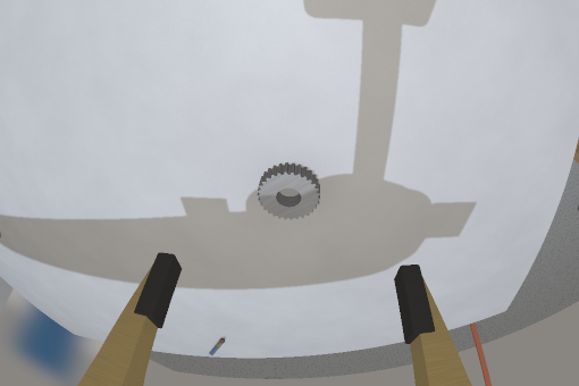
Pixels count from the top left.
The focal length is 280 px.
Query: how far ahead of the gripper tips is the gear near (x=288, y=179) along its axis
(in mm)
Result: 35 mm
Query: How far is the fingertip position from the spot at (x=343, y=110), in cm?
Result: 7.4 cm
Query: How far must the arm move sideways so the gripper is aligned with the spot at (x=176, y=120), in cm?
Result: left 5.3 cm
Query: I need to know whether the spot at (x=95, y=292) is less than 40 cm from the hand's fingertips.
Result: yes
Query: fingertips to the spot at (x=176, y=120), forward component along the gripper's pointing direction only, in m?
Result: 0.042 m
